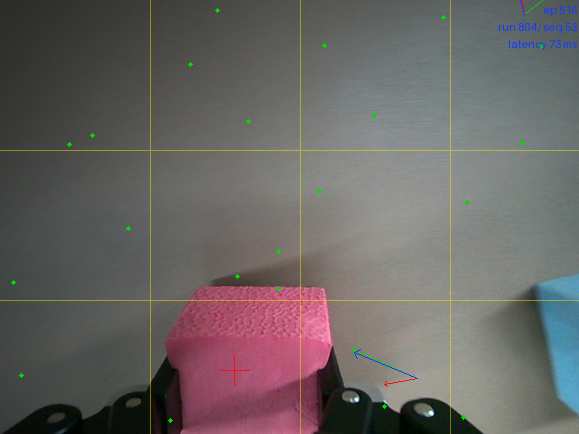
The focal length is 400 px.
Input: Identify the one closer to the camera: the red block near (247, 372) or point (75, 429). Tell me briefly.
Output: Point (75, 429), it seems.
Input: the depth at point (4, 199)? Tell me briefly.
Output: Its depth is about 19.4 cm.
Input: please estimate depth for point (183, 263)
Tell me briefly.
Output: The depth is 19.5 cm.
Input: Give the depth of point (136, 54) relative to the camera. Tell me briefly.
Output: The camera is 18.5 cm from point (136, 54).
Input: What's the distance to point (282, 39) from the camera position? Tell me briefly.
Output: It's about 18.3 cm away.
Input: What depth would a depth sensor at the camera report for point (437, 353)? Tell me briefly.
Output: 19.8 cm, roughly.
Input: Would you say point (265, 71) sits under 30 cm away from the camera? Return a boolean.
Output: true
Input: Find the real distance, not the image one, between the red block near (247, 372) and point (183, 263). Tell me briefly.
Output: My estimate is 8.1 cm.
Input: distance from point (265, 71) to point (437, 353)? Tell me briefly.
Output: It comes to 15.8 cm.
